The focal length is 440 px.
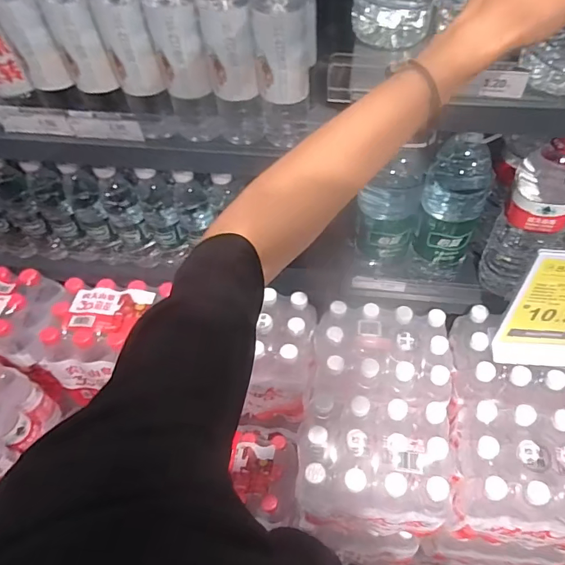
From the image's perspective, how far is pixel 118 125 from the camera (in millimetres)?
656

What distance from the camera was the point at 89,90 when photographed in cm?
63.7

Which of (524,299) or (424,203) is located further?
(424,203)

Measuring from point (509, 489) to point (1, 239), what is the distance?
1.016m

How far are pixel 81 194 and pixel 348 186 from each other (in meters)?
0.606

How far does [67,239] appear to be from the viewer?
3.063 feet

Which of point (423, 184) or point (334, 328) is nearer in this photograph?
point (423, 184)

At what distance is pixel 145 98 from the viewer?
0.642 metres

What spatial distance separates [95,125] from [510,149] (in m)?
0.639

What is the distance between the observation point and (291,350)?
30.02 inches

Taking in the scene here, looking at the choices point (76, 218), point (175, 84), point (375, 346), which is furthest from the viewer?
point (76, 218)

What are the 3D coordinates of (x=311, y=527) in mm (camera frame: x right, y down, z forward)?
(54, 449, 767)

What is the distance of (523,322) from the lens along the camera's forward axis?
26.31 inches

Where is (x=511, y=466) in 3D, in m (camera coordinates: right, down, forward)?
(0.345, 0.277, 0.606)

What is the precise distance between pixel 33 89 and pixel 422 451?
747mm

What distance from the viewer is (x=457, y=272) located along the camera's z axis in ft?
2.710

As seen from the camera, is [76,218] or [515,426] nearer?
[515,426]

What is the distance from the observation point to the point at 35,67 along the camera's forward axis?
632 mm

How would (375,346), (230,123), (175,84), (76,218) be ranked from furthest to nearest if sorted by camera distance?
(76,218), (375,346), (230,123), (175,84)

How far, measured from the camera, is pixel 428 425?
67.6cm

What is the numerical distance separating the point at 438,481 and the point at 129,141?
26.04 inches

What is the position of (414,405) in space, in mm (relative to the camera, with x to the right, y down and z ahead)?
(231, 215, 729)

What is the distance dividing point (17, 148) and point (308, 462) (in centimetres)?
68.4
